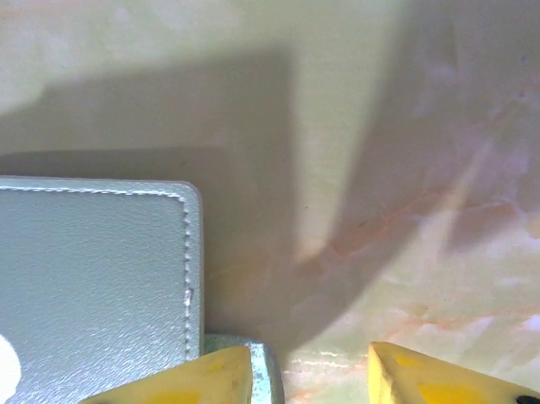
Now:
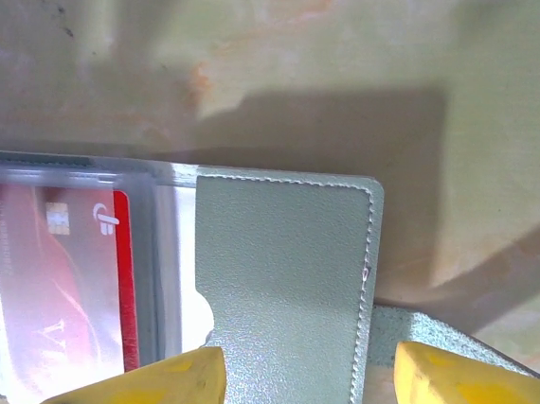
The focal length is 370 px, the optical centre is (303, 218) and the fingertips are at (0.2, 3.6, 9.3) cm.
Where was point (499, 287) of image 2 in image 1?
[316, 291]
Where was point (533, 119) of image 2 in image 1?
[328, 108]
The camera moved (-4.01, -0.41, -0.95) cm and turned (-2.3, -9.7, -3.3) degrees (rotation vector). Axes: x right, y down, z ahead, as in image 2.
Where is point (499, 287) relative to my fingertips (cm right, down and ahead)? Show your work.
Match in image 1: (316, 291)
Lens distortion: small
With the camera's turn undone = (316, 291) rotated by (2.3, 9.7, 3.3) degrees = (375, 279)
Parallax in x = 375 - 499 = -124 px
Pixels from centre = 375 - 303 = 72 px
Depth = (focal length * move right - pixels from centre * move ahead) / parallax = (370 * (-4.01) - 72 * (-0.95)) / (-124) = (-1483.7 - (-68.4)) / (-124) = -1415.3 / (-124) = 11.4 cm
Right of the camera = (x - centre x) * depth / focal length = (499 - 303) * 11.4 / 370 = 6.0 cm
Down from the camera = (y - centre y) * depth / focal length = (287 - 218) * 11.4 / 370 = 2.1 cm
From the fingertips = (right, down, depth) - fingertips = (6.0, 2.1, 11.4) - (0.2, 3.6, 9.3) = (5.8, -1.5, 2.1) cm
Would the fingertips close on that exact spot? no
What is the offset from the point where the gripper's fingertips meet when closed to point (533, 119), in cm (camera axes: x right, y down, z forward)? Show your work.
Match in image 1: (328, 108)
Lens distortion: small
With the camera's turn undone = (328, 108) rotated by (2.3, 9.7, 3.3) degrees = (400, 92)
Parallax in x = 400 - 533 = -133 px
Pixels from centre = 400 - 303 = 97 px
Depth = (focal length * move right - pixels from centre * move ahead) / parallax = (370 * (-4.01) - 97 * (-0.95)) / (-133) = (-1483.7 - (-92.15)) / (-133) = -1391.55 / (-133) = 10.5 cm
Right of the camera = (x - centre x) * depth / focal length = (533 - 303) * 10.5 / 370 = 6.5 cm
Down from the camera = (y - centre y) * depth / focal length = (119 - 218) * 10.5 / 370 = -2.8 cm
From the fingertips = (right, down, depth) - fingertips = (6.5, -2.8, 10.5) - (0.2, 3.6, 9.3) = (6.3, -6.4, 1.2) cm
Would the fingertips close on that exact spot? no
